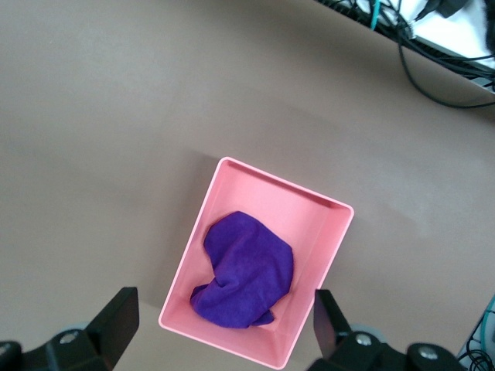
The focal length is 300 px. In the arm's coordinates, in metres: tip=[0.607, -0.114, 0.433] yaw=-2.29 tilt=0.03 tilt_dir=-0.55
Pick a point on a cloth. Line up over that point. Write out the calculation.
Cloth: at (247, 271)
Where the gripper would land: (243, 198)
Offset right in the image ~ 0.006 m
Offset up in the image ~ -0.138 m
Image right, in the arm's axes = (cos(yaw), sin(yaw)) = (cos(-2.29), sin(-2.29)) = (-0.659, -0.752)
Image up, in the arm's axes = (-sin(yaw), cos(yaw)) = (0.752, -0.659)
Move = offset right * image right + offset up * image up = 0.006 * (-0.659, -0.752) + (-0.138) * (0.752, -0.659) = (-0.108, 0.086) m
Target = tip + move = (0.607, -0.114) + (-0.108, 0.086) = (0.499, -0.028) m
Distance to move = sqrt((-0.108)**2 + 0.086**2) = 0.138 m
Lined up already (within 0.02 m)? 0.138 >= 0.02, so no
